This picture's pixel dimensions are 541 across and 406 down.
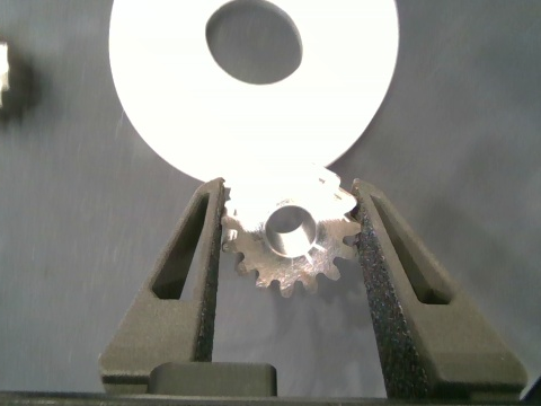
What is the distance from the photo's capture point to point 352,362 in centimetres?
19.6

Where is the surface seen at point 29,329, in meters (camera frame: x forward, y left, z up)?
(0.177, 0.120, -0.063)

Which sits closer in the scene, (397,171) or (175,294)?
(175,294)

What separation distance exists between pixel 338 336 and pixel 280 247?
10.5 centimetres

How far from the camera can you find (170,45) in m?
0.175

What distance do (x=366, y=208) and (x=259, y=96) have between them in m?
0.099

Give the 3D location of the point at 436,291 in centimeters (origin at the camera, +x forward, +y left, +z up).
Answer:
(8.3, -3.7, -2.0)

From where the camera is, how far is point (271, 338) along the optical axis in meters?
0.190

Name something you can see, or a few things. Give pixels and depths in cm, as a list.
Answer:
- planetary gear (289,239): 11.6 cm

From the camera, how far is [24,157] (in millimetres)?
173

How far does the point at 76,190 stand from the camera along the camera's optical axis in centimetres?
17.7

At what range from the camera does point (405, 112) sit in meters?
0.194

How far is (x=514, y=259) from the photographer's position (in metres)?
0.205

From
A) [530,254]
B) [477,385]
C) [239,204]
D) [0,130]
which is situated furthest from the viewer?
[530,254]

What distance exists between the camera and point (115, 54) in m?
0.172

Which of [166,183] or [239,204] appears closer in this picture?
[239,204]

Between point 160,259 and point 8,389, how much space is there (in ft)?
0.529

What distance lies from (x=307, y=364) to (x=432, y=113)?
0.487 ft
